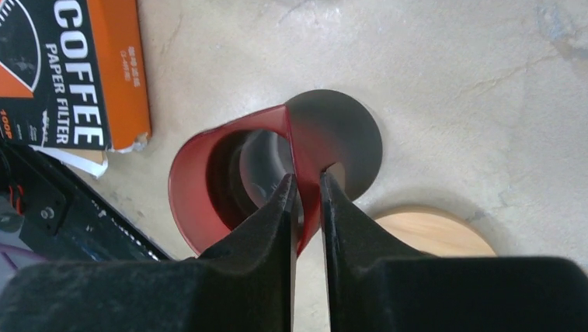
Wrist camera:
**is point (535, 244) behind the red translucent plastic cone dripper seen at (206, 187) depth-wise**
yes

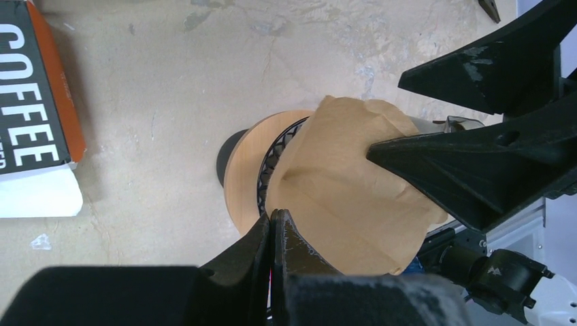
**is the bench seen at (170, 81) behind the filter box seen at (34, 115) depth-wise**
yes

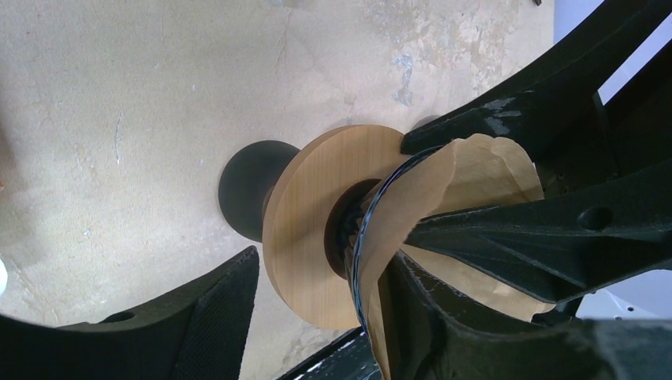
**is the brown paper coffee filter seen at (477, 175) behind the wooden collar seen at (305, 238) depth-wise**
no

